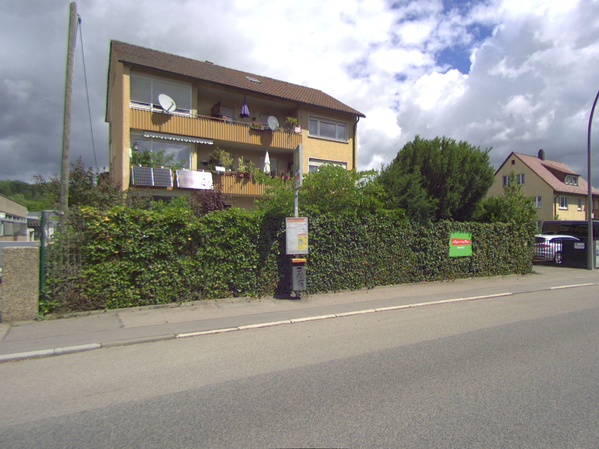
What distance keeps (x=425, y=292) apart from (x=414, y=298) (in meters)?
0.97

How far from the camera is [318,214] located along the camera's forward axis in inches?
375

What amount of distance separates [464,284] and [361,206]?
3735 mm

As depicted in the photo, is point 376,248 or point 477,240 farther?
point 477,240

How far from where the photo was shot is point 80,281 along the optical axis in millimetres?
6913

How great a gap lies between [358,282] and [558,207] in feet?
139

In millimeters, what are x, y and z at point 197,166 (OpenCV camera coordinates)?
(-5729, -3125, 21016)

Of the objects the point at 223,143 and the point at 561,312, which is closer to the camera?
the point at 561,312

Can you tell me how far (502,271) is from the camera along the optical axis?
13.4 metres

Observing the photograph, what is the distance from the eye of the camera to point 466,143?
13123 millimetres

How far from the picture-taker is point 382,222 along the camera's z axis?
1037cm

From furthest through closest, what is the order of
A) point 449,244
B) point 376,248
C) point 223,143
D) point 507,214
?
point 223,143 > point 507,214 > point 449,244 > point 376,248

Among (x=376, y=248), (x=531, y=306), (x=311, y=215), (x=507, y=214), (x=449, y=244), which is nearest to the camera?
(x=531, y=306)

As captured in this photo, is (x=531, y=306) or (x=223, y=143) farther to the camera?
(x=223, y=143)

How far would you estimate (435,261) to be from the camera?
1172 cm

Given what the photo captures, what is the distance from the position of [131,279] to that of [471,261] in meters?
10.6

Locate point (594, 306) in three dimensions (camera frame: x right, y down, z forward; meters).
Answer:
(6.30, 1.68, 7.65)

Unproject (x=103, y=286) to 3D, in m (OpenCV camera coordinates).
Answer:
(-3.71, 1.13, 7.11)

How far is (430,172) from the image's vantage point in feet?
38.2

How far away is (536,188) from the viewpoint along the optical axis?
41.8 meters

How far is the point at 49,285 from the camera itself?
6.85m

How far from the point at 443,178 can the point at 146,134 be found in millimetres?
14226

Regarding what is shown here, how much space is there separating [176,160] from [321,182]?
34.9 ft
